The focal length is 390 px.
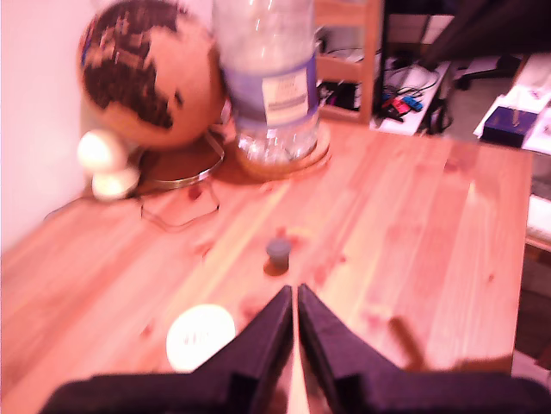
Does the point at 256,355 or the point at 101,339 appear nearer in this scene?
the point at 256,355

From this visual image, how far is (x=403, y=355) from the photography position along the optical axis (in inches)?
17.49

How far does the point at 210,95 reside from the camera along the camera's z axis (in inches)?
24.51

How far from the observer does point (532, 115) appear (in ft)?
3.05

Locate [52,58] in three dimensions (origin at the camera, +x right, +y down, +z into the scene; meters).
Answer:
(-0.370, -0.249, 0.622)

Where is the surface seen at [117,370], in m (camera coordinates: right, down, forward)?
(-0.200, 0.186, 0.468)

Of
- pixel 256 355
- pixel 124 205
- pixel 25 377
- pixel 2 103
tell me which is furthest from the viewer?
pixel 124 205

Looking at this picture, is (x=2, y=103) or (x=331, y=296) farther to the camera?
(x=2, y=103)

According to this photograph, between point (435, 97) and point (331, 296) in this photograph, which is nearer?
point (331, 296)

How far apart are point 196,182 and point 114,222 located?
0.520 ft

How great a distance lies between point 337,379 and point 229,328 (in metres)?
0.35

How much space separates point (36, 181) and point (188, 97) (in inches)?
12.01

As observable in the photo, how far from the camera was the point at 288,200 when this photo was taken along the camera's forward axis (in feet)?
2.17

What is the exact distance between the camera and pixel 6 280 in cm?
59.2

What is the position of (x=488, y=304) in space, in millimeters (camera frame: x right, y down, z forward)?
(250, 111, 481)

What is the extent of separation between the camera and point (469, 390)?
0.178ft

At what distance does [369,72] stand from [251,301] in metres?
0.69

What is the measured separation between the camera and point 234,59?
1.828 feet

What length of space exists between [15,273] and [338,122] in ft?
2.11

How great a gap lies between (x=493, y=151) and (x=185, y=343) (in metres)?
0.62

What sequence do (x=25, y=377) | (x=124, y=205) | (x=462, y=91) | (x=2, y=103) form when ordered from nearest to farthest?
(x=25, y=377)
(x=2, y=103)
(x=124, y=205)
(x=462, y=91)

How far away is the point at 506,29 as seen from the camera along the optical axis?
21.9 centimetres

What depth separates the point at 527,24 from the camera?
0.22m
